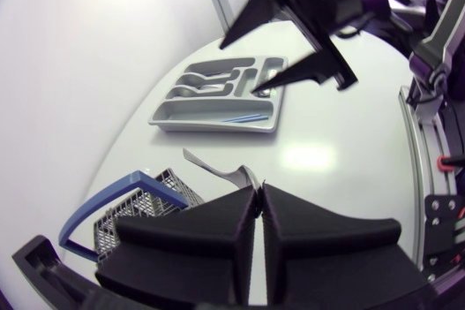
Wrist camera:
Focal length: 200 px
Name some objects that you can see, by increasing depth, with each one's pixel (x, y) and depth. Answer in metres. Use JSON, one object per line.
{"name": "dish rack basket", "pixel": [163, 194], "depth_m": 0.209}
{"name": "gray cutlery tray", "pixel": [207, 94], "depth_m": 0.569}

